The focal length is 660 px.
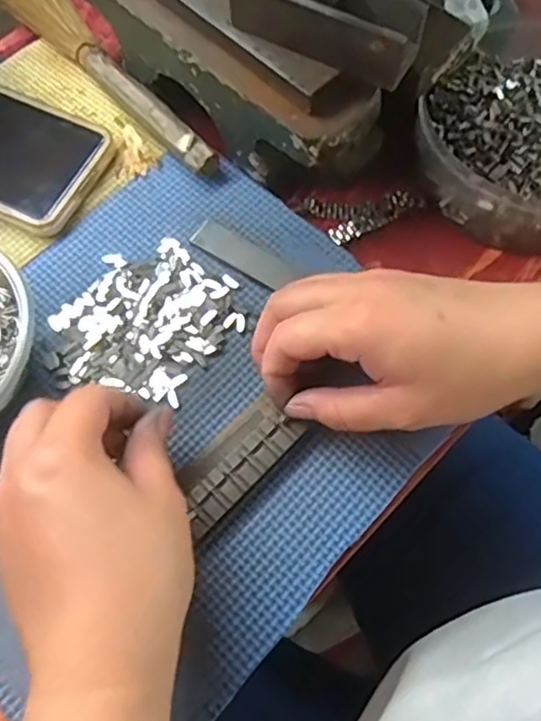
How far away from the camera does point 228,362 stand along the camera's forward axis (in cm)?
34.7

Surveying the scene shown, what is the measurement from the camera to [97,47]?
42.4cm

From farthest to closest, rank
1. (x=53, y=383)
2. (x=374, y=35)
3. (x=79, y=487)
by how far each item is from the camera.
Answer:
(x=53, y=383) > (x=374, y=35) > (x=79, y=487)

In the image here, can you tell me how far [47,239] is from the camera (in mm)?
379

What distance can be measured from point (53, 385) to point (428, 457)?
193 millimetres

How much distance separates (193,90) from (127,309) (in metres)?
0.129

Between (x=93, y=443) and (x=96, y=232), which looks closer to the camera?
(x=93, y=443)

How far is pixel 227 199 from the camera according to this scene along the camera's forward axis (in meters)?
0.388

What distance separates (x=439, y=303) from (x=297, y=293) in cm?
6.5

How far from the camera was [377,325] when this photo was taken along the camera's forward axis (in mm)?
269

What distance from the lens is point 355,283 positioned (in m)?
0.286

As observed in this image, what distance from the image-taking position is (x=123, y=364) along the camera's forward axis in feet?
1.118

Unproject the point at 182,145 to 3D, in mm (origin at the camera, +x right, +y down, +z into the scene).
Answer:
(-51, -124, 382)

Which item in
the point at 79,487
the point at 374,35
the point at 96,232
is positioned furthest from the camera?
the point at 96,232

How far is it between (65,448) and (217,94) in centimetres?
21.3

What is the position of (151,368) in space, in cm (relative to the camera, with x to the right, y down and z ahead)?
(-6.1, 0.4, 34.1)

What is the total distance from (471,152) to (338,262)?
3.96 inches

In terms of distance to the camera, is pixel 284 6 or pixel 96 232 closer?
pixel 284 6

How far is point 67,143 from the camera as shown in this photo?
39.3 centimetres

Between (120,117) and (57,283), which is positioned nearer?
(57,283)

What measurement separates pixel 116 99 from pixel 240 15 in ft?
0.400

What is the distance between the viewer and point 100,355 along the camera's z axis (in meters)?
0.342

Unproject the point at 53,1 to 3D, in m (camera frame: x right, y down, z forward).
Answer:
(-0.143, -0.237, 0.438)
